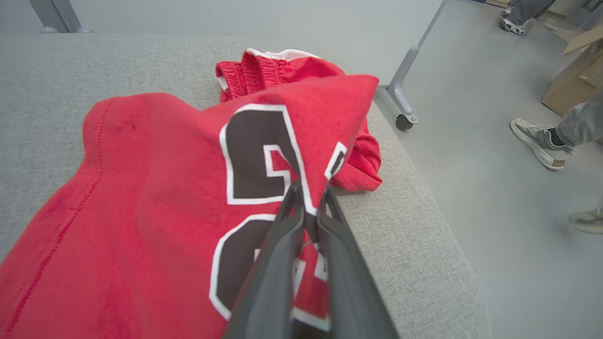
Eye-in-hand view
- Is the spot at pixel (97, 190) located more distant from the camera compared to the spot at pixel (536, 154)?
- no
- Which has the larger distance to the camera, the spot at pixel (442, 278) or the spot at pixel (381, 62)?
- the spot at pixel (381, 62)
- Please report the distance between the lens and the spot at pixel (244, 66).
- 24.7 cm
